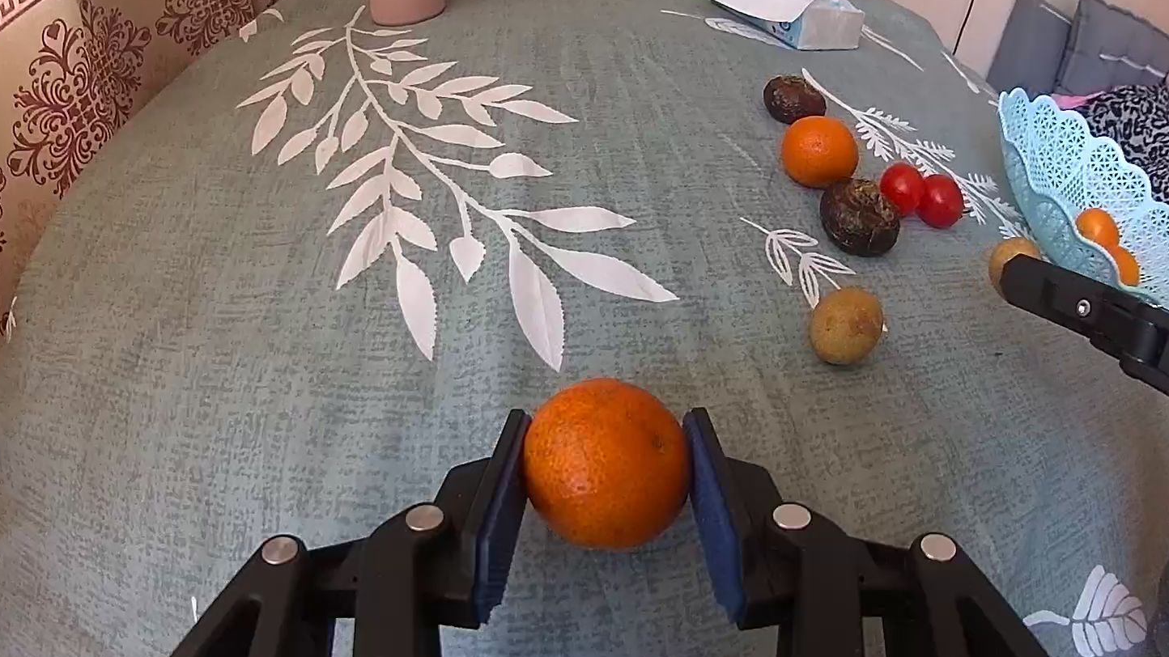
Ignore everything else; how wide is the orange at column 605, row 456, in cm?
approx. 3.5 cm
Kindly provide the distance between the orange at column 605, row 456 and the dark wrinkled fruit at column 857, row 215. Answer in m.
approx. 0.165 m
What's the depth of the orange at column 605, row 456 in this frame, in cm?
approx. 9.4 cm
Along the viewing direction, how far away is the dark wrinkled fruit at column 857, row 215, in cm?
approx. 19.7 cm
